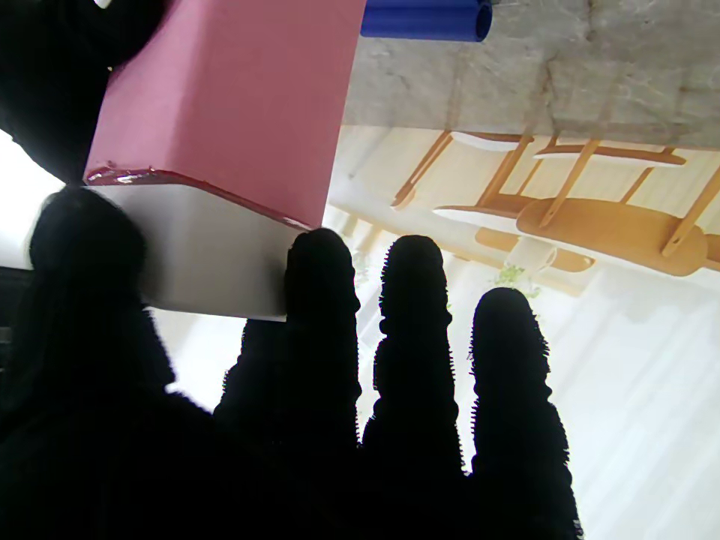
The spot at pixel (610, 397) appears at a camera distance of 13 in.
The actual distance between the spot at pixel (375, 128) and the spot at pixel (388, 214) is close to 8 in.
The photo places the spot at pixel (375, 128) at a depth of 32 in.
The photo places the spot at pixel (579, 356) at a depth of 15 in.
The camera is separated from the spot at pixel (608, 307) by 15 in.
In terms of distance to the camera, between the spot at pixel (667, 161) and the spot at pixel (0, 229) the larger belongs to the spot at pixel (0, 229).
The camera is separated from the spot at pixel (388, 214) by 27 in.
